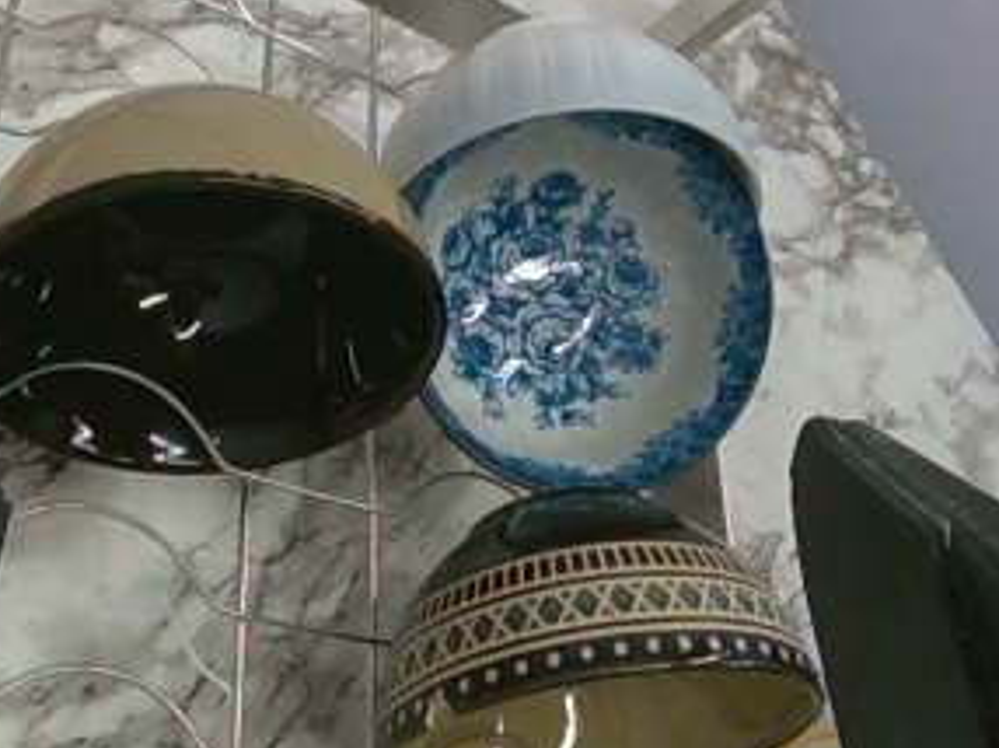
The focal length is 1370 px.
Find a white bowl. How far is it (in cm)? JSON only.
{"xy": [543, 68], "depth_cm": 37.8}
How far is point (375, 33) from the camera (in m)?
0.53
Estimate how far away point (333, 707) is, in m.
0.40
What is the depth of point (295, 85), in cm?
50.5
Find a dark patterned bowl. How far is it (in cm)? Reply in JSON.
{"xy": [592, 648], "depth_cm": 29.9}
